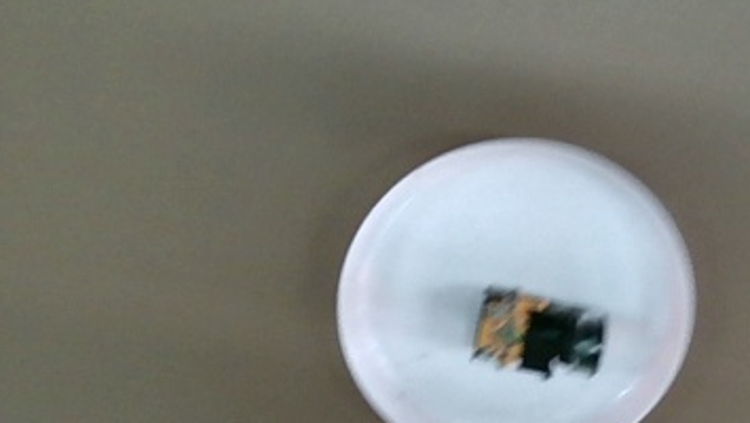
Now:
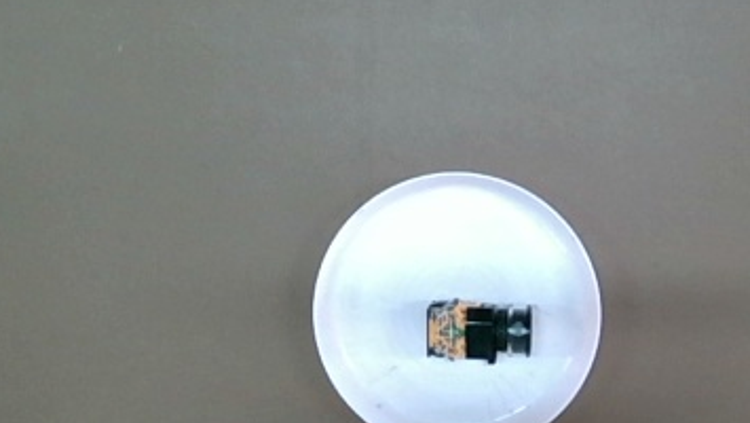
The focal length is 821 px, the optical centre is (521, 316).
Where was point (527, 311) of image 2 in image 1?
[599, 323]
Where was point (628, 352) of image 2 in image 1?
[704, 377]
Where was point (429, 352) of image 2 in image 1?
[477, 351]
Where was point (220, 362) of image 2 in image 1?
[215, 318]
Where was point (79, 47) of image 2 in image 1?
out of view
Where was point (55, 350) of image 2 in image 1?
[9, 273]
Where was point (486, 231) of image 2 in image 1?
[568, 215]
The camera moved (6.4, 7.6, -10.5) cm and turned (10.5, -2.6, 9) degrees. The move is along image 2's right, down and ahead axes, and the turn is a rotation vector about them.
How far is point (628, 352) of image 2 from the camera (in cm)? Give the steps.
Same point in image 1: (704, 377)
Lens distortion: small
Without the rotation = (704, 377) rotated by (-10.5, 2.6, -9) degrees = (769, 499)
Disparity in y = 499 - 352 = 147 px
Pixels from centre = 499 - 316 = 183 px
Depth = (focal length × move down - pixels from centre × move ahead) / disparity = (821 × 7.6 - 183 × (-10.5)) / 147 = (6239.6 - (-1921.5)) / 147 = 8161.1 / 147 = 55.5 cm
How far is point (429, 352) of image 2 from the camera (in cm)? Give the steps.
Same point in image 1: (477, 351)
Lens distortion: small
Without the rotation = (477, 351) rotated by (-10.5, 2.6, -9) degrees = (532, 508)
Disparity in y = 508 - 352 = 156 px
Pixels from centre = 508 - 316 = 192 px
Depth = (focal length × move down - pixels from centre × move ahead) / disparity = (821 × 7.6 - 192 × (-10.5)) / 156 = (6239.6 - (-2016)) / 156 = 8255.6 / 156 = 52.9 cm
